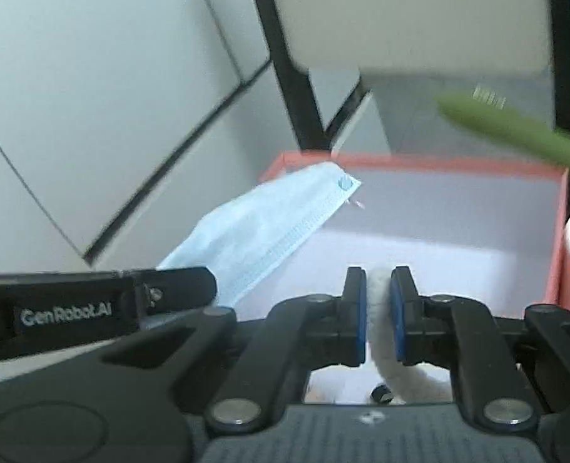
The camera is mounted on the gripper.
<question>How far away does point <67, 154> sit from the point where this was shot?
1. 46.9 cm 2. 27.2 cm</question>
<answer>1.</answer>
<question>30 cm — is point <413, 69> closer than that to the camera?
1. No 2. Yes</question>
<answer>1.</answer>
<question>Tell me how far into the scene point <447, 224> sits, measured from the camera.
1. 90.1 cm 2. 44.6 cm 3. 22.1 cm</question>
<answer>2.</answer>
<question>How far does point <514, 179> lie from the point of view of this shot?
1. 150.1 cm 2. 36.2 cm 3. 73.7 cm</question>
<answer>2.</answer>
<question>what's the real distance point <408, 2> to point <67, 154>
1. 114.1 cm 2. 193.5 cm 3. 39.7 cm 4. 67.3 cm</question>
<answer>3.</answer>
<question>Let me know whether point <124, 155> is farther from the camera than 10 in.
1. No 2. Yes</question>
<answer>2.</answer>
